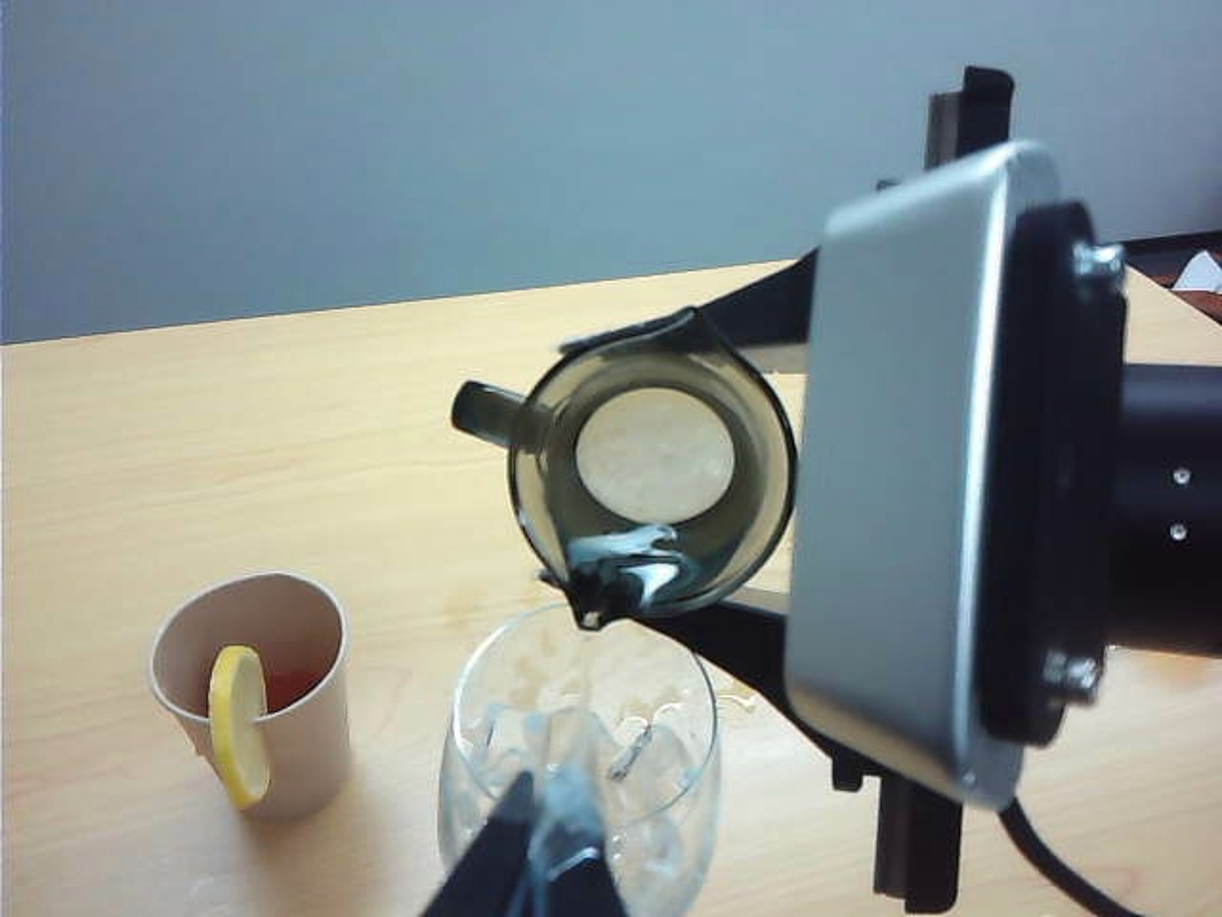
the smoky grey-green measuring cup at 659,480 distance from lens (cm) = 19.6
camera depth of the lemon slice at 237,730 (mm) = 302
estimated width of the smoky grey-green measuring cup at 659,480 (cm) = 6.0
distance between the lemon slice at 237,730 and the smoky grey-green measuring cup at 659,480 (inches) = 7.8
